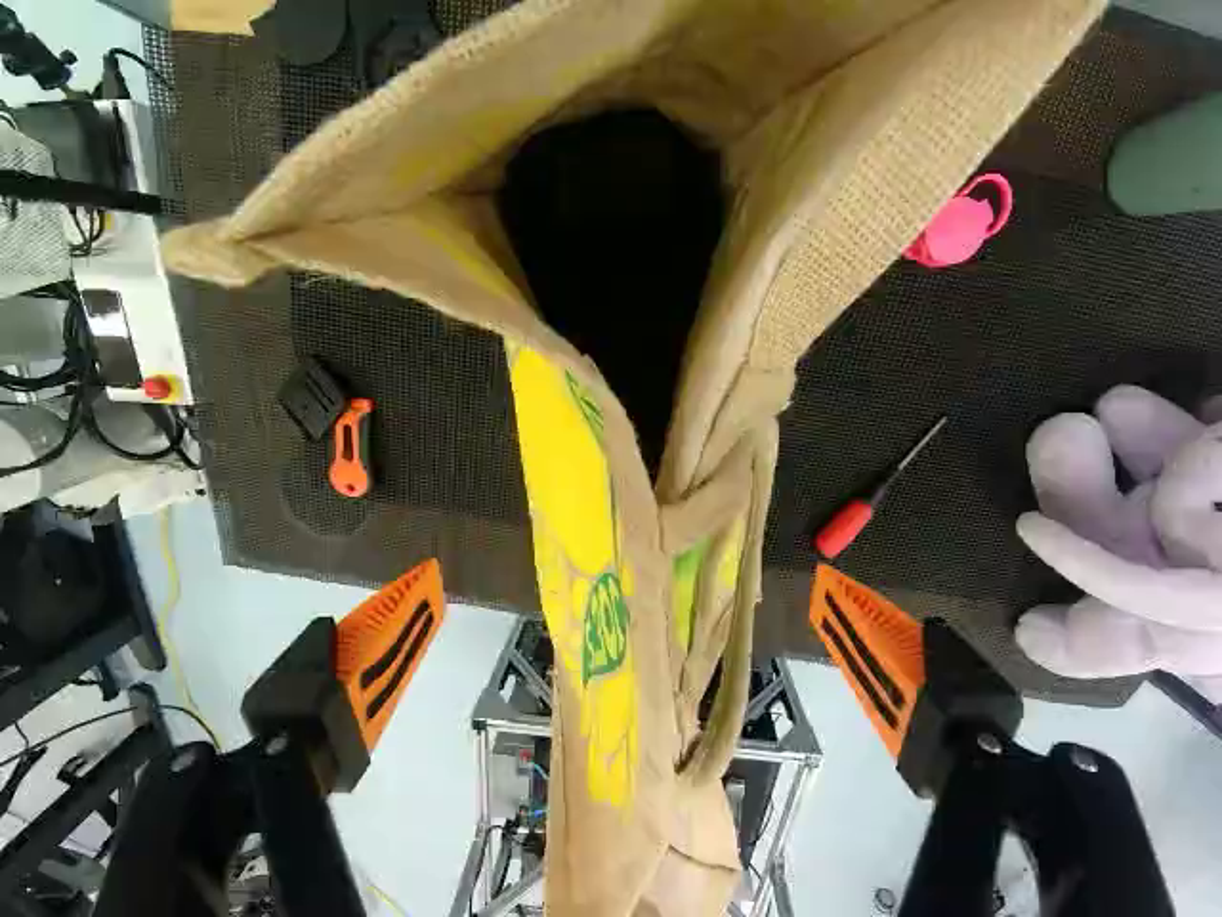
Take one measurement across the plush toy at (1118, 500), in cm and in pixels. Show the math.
True size ≈ 27.4 cm
Edge pixels: (1118, 388), (1118, 675)
Size in pixels = 675 - 388 = 287 px
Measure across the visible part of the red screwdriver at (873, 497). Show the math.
True size ≈ 16.2 cm
Edge pixels: (819, 552), (937, 435)
Size in pixels = sqrt((937 - 819)^2 + (552 - 435)^2) = 166 px
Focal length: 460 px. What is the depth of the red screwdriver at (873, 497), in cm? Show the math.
Depth = focal length * true size / size in pixels = 460 * 16.2 / 166 = 44.9 cm
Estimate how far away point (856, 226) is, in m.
0.114
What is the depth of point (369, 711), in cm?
12.5
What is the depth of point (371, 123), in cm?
8.6
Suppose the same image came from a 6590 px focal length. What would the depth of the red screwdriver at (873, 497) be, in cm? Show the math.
Depth = focal length * true size / size in pixels = 6590 * 16.2 / 166 = 643.1 cm
